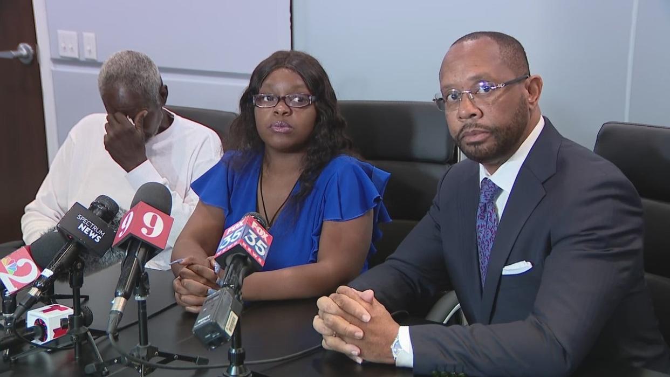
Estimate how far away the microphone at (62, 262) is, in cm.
120.2
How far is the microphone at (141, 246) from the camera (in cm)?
113.5
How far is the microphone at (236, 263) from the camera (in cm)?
104.8
